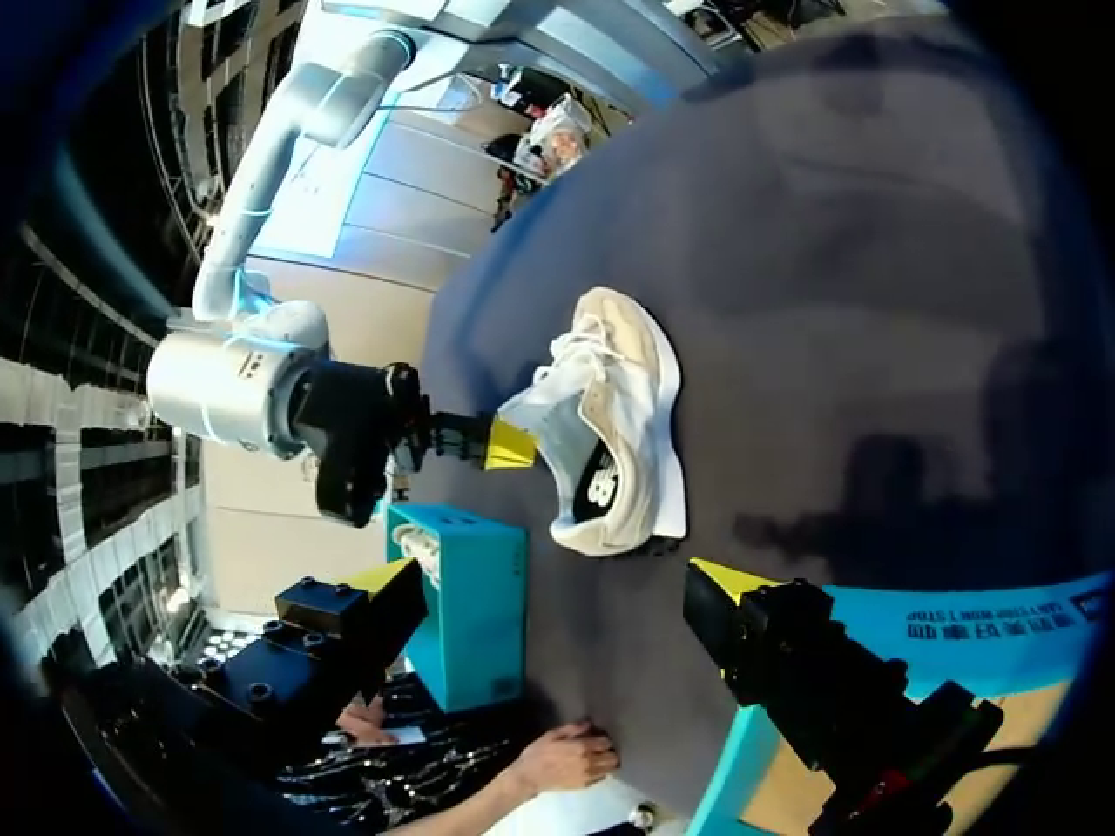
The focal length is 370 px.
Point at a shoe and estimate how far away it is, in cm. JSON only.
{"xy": [598, 408], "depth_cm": 30.1}
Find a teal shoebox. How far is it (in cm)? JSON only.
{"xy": [466, 648], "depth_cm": 45.0}
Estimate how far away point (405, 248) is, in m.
2.076
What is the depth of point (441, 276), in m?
2.261
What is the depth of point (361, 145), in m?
1.316
